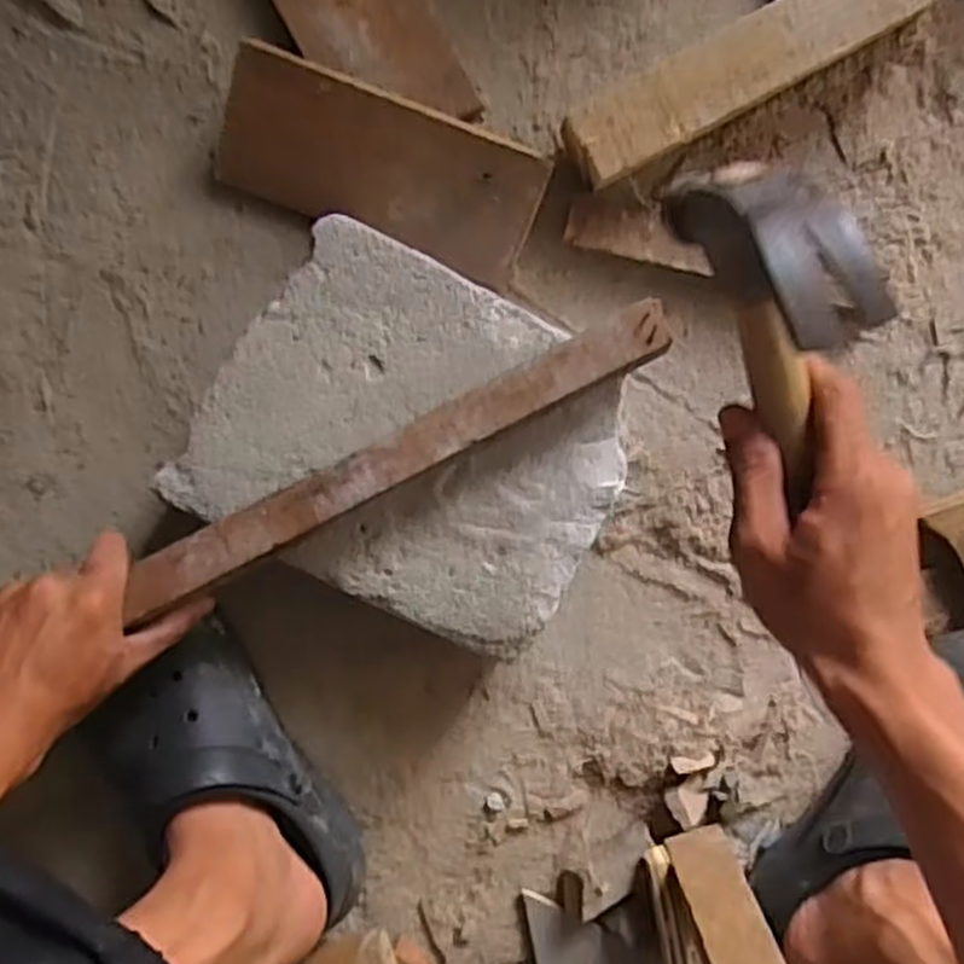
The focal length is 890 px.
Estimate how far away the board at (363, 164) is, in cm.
56.5
